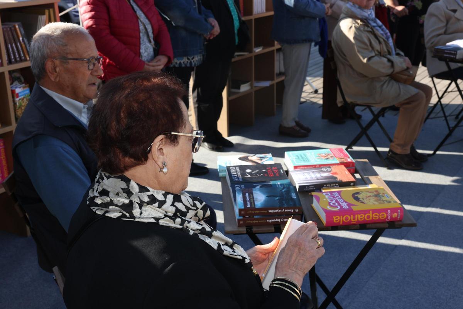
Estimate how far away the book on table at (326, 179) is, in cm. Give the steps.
Opposite edges: (291, 182), (352, 175)
True size parallel to the image plane: about 29.7 cm
Size in the image = sqrt((352 - 291)^2 + (182 - 175)^2) = 61 px
Focal length: about 500 px
Depth = focal length * true size / size in the image = 500 * 29.7 / 61 = 243.4 cm
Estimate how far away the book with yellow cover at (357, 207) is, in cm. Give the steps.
Opposite edges: (313, 209), (398, 201)
True size parallel to the image plane: about 34.6 cm
Size in the image = sqrt((398 - 313)^2 + (209 - 201)^2) = 85 px
Depth = focal length * true size / size in the image = 500 * 34.6 / 85 = 203.5 cm
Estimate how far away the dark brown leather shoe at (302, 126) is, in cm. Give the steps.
Opposite edges: (294, 122), (310, 132)
True size parallel to the image plane: about 20.4 cm
Size in the image = sqrt((310 - 294)^2 + (132 - 122)^2) = 19 px
Depth = focal length * true size / size in the image = 500 * 20.4 / 19 = 536.8 cm
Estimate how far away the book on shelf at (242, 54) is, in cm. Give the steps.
Opposite edges: (234, 54), (249, 53)
True size parallel to the image plane: about 16.3 cm
Size in the image = sqrt((249 - 234)^2 + (54 - 53)^2) = 15 px
Depth = focal length * true size / size in the image = 500 * 16.3 / 15 = 543.3 cm
